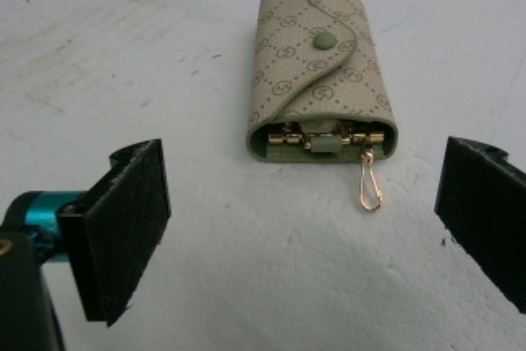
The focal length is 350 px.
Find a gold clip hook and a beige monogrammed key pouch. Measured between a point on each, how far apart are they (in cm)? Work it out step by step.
Gold clip hook: pixel (366, 154), depth ~ 14.8 cm
Beige monogrammed key pouch: pixel (321, 117), depth ~ 13.6 cm
Gap in the image plane ~ 2.5 cm
Depth gap = 14.8 - 13.6 = 1.2 cm
Straight-line distance = sqrt(gap in the image plane**2 + depth gap**2) = sqrt(2.5**2 + 1.2**2) = 2.8 cm
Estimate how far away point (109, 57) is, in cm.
20.0
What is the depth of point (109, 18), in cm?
22.5
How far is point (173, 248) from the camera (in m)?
0.13
